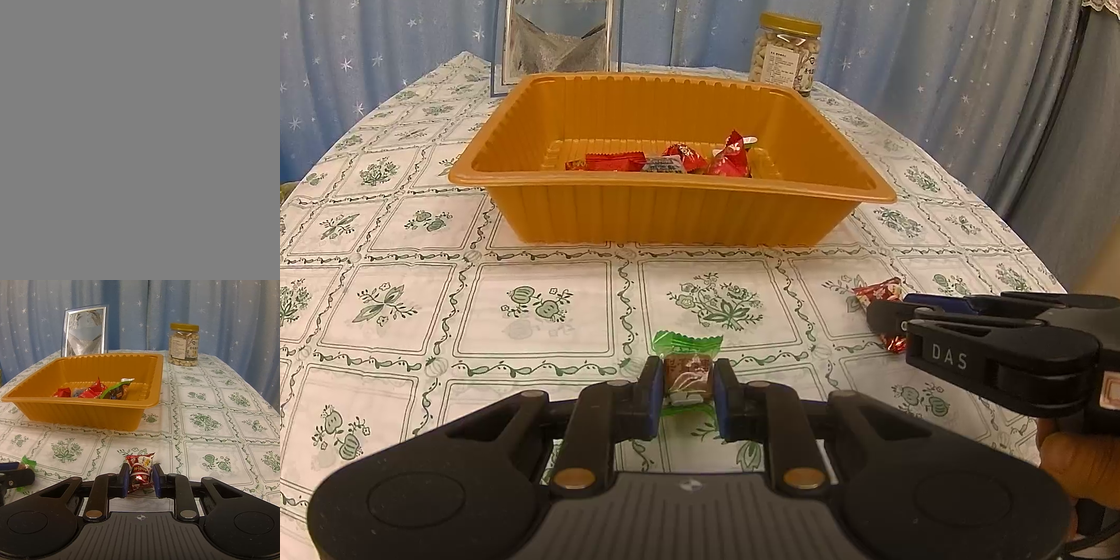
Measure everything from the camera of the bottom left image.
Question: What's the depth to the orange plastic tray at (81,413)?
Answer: 210 mm.

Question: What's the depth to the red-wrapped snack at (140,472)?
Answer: 137 mm.

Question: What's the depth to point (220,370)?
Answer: 454 mm.

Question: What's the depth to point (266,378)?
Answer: 648 mm.

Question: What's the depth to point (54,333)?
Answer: 711 mm.

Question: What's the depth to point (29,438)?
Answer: 219 mm.

